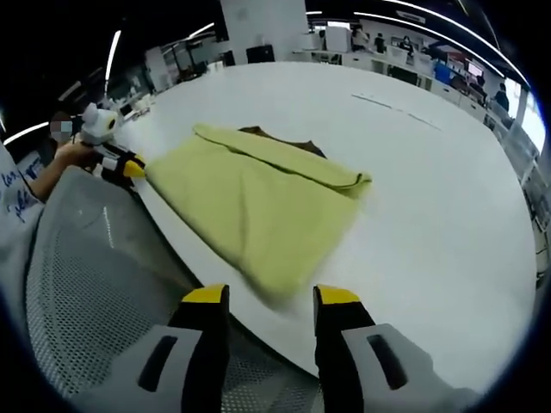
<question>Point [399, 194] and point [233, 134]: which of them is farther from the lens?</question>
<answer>Point [233, 134].</answer>
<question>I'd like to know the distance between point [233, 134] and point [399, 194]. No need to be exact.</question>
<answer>Roughly 29 cm.</answer>
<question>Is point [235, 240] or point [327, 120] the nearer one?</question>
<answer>Point [235, 240].</answer>
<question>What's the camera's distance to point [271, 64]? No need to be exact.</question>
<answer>Roughly 96 cm.</answer>
